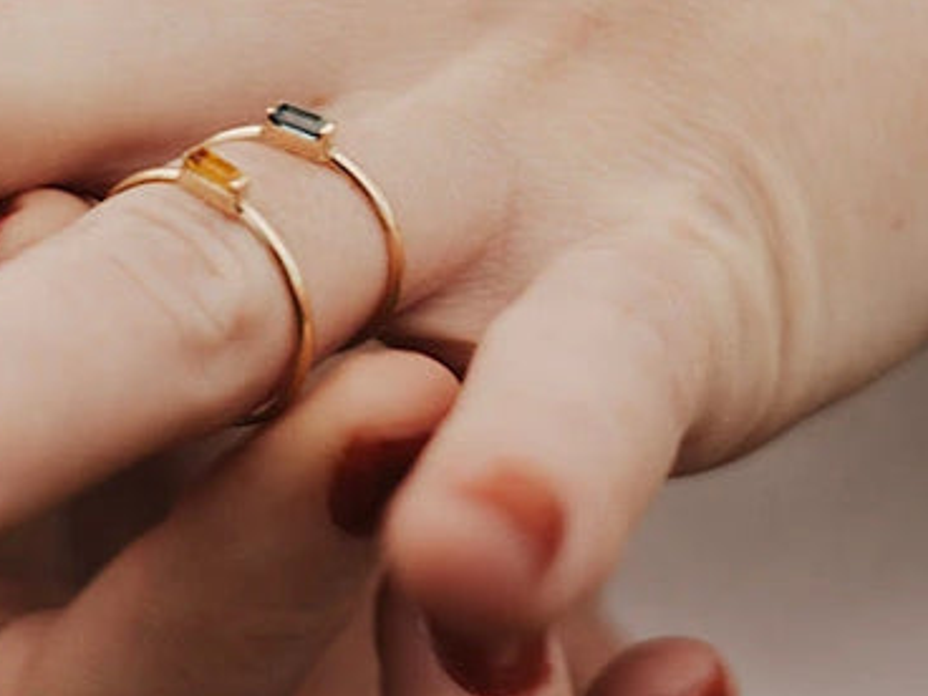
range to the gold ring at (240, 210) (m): 0.25
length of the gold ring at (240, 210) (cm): 2
